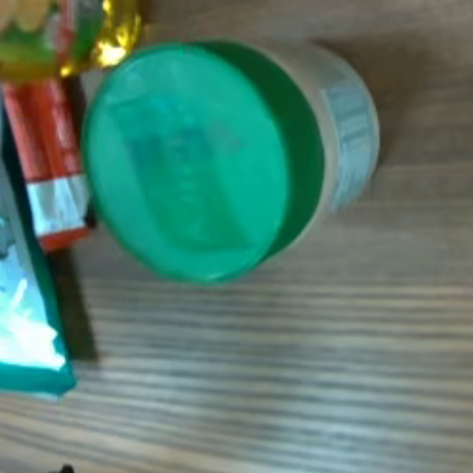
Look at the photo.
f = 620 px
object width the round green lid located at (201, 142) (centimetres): 7
